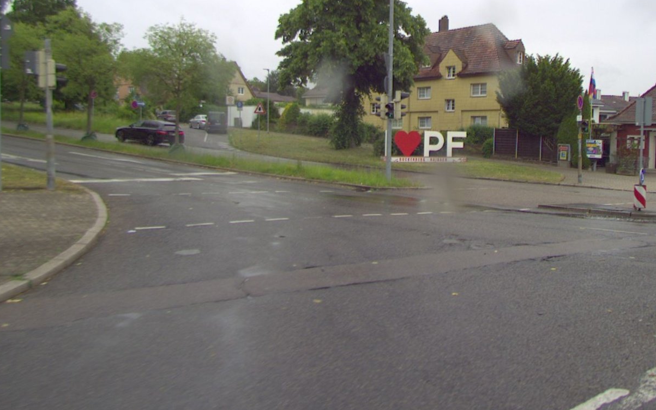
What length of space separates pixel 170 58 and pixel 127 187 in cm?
1083

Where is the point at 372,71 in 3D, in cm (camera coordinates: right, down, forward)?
(299, -862, 3576)

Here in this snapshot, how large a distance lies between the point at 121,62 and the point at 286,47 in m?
13.4

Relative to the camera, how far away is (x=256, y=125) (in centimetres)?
5981

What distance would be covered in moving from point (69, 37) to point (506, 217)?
24.1 m

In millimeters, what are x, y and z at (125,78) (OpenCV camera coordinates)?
(-10796, -6547, 29562)

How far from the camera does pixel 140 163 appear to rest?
2196cm

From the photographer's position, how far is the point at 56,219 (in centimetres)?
967

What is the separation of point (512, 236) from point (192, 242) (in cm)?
547

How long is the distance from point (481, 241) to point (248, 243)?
3751 millimetres

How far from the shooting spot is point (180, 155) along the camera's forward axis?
24.7 metres

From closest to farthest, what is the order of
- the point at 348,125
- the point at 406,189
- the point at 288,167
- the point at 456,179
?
1. the point at 406,189
2. the point at 288,167
3. the point at 456,179
4. the point at 348,125

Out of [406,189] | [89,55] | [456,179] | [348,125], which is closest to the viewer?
[406,189]

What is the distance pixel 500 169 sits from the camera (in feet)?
88.7

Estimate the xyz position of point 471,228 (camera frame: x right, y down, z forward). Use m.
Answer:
(2.79, 0.43, 10.37)

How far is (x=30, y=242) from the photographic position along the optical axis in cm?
761

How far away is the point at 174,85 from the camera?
2660 centimetres

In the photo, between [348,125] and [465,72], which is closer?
[348,125]

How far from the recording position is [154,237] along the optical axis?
8690 mm

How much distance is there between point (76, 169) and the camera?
61.3ft

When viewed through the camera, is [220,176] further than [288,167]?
No

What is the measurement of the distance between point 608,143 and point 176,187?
3303 centimetres

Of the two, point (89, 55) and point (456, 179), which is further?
point (89, 55)
